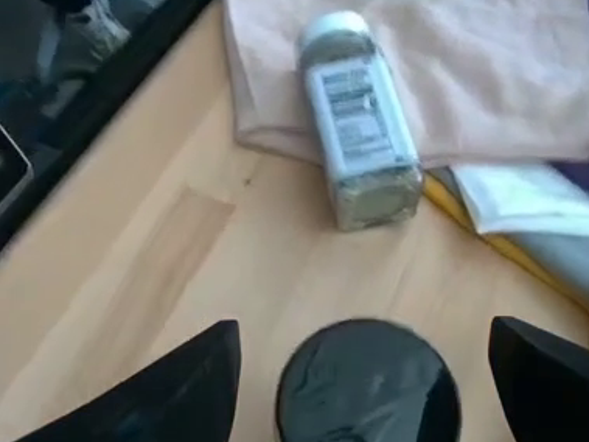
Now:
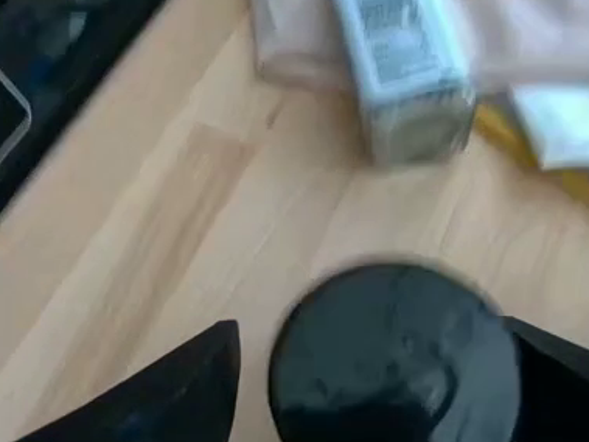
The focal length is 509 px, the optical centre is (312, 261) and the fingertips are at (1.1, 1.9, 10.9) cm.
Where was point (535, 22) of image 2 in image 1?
[472, 112]
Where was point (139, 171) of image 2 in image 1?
[128, 224]
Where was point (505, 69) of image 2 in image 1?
[447, 150]
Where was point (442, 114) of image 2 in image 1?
[396, 188]
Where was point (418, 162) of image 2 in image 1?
[375, 227]
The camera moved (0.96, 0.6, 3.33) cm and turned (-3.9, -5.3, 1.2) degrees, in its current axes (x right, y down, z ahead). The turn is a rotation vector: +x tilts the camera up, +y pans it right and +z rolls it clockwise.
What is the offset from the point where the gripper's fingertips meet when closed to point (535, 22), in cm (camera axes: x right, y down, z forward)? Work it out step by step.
Match in image 1: (472, 112)
Lens distortion: small
Without the rotation = (472, 112) rotated by (3.9, 5.3, -1.2) degrees = (526, 64)
Parallax in y = 64 - 22 = 42 px
Pixels from centre = 64 - 261 = -197 px
Depth = (focal length * move down - pixels from centre * move ahead) / parallax = (509 * 0.6 - (-197) * 3.33) / 42 = (305.4 - (-656.01)) / 42 = 961.41 / 42 = 22.9 cm
Right of the camera ~ 10.1 cm
Down from the camera ~ -10.9 cm
From the fingertips = (right, down, depth) - fingertips = (10.1, -10.9, 22.9) - (1.1, 1.9, 10.9) = (9.0, -12.8, 12.0) cm
Between the fingers? no
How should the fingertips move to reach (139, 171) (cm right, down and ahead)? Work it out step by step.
Match in image 1: (128, 224)
Lens distortion: small
Without the rotation = (128, 224) rotated by (3.9, 5.3, -1.2) degrees = (178, 194)
Parallax in x = 178 - 139 = 39 px
Pixels from centre = 178 - 312 = -134 px
Depth = (focal length * move right - pixels from centre * move ahead) / parallax = (509 * 0.96 - (-134) * 3.33) / 39 = (488.64 - (-446.22)) / 39 = 934.86 / 39 = 24.0 cm
Right of the camera = (x - centre x) * depth / focal length = (139 - 312) * 24.0 / 509 = -8.2 cm
Down from the camera = (y - centre y) * depth / focal length = (171 - 261) * 24.0 / 509 = -4.2 cm
From the fingertips = (right, down, depth) - fingertips = (-8.2, -4.2, 24.0) - (1.1, 1.9, 10.9) = (-9.3, -6.1, 13.1) cm
Between the fingers? no
